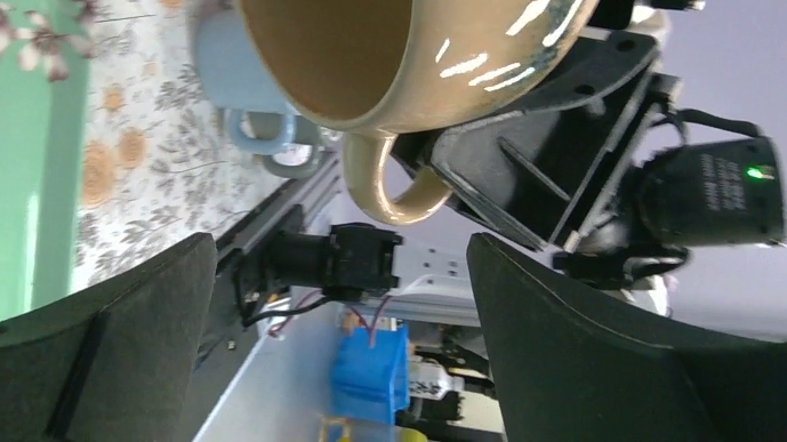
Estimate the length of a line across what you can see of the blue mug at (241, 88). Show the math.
True size ≈ 13.6 cm
Edge pixels: (201, 20), (279, 152)
Size in pixels = √((279 − 201)² + (152 − 20)²) = 153 px
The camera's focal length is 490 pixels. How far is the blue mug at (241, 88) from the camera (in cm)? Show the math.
Depth = focal length × true size / size in pixels = 490 × 13.6 / 153 = 43.6 cm
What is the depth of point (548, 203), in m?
0.201
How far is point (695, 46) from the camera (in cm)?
69.4
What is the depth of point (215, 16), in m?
0.439
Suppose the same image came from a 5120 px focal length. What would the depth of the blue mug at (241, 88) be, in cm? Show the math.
Depth = focal length × true size / size in pixels = 5120 × 13.6 / 153 = 455.1 cm
